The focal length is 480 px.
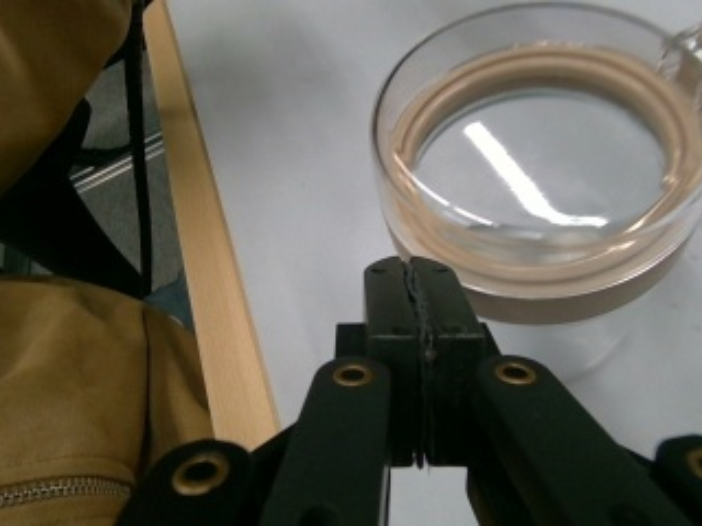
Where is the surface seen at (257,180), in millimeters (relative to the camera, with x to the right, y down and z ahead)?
(-51, -45, 262)

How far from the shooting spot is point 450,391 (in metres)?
0.075

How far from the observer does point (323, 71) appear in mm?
288

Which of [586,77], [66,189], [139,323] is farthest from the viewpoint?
[66,189]

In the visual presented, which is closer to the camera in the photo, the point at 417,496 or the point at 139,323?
the point at 417,496

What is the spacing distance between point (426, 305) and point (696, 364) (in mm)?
141

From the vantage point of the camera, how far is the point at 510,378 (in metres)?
0.069

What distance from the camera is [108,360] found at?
0.752ft

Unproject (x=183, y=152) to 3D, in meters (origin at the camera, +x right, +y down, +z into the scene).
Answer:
(-0.102, -0.068, 0.294)

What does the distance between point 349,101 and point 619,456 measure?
0.248 m

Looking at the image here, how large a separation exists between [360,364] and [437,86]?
9.3 centimetres

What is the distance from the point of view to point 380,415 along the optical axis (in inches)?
2.44

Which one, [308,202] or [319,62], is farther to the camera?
[319,62]

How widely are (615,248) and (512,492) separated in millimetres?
65

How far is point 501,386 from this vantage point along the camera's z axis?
6.6 cm

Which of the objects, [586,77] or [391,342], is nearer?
[391,342]

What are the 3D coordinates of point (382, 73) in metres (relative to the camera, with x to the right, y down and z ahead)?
(0.018, -0.109, 0.274)

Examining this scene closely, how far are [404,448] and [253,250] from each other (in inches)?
6.97

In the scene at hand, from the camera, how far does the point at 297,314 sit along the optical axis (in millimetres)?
219

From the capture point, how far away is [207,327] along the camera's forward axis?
0.236 m

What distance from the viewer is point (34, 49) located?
25.0cm

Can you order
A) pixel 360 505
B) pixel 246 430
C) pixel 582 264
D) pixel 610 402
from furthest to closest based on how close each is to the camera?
pixel 246 430, pixel 610 402, pixel 582 264, pixel 360 505
